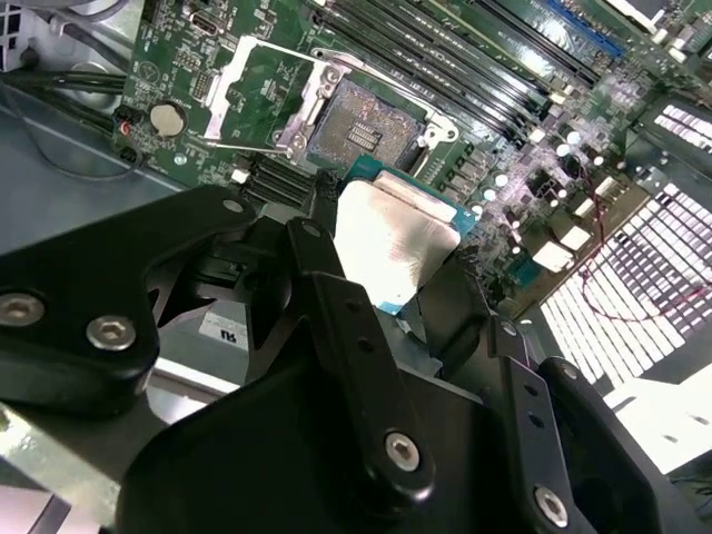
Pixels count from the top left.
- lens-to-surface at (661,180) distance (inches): 10
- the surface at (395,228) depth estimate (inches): 6
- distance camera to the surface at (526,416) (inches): 3
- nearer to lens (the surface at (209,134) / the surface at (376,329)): surface at (376,329)
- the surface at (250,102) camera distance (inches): 11
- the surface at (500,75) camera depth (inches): 10
